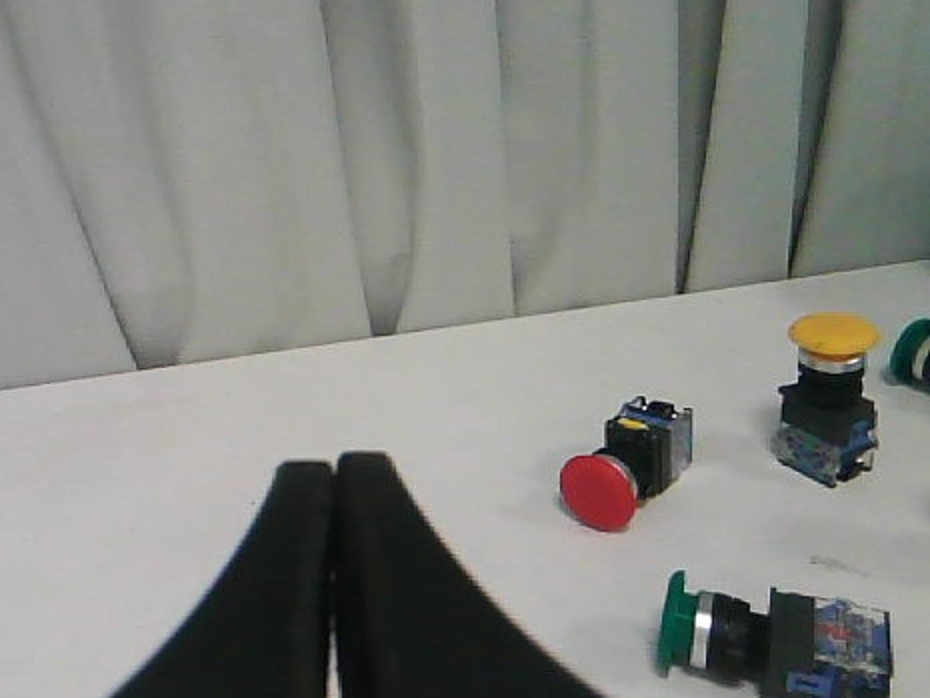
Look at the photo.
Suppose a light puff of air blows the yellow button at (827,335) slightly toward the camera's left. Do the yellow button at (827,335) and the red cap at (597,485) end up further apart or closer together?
closer together
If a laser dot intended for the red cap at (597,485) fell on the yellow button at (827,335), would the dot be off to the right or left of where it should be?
right
